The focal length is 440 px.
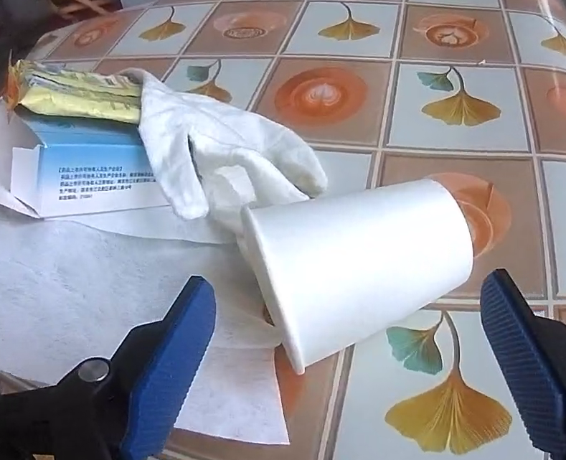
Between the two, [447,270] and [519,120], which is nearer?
[447,270]

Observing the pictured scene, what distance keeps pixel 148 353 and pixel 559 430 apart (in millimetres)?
80

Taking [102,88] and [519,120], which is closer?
[102,88]

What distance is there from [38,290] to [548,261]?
0.753 ft

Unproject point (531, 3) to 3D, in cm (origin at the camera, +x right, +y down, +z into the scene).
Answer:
(24.3, -22.1, 34.5)

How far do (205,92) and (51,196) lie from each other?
7.84 inches

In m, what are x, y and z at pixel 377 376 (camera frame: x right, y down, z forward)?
(0.041, 0.067, 0.191)

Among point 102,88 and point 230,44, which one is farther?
point 230,44

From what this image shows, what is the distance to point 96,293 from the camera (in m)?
0.164

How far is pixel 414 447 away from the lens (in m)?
0.168

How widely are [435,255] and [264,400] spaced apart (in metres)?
0.099

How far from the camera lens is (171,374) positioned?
9.0cm

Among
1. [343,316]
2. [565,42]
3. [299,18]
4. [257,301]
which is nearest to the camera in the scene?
[343,316]

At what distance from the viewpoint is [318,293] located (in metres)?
0.154

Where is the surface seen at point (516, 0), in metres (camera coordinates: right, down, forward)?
(0.229, -0.225, 0.351)

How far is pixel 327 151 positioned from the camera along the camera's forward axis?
276 millimetres

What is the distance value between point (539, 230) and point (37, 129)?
0.808 feet

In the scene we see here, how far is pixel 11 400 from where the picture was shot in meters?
0.075

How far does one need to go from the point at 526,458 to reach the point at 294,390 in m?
0.108

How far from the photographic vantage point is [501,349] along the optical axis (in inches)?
3.75

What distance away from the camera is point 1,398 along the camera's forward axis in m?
0.075

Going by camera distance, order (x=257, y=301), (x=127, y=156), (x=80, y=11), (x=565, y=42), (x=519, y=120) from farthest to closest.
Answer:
(x=80, y=11)
(x=565, y=42)
(x=519, y=120)
(x=257, y=301)
(x=127, y=156)

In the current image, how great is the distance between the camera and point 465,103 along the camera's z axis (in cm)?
27.6
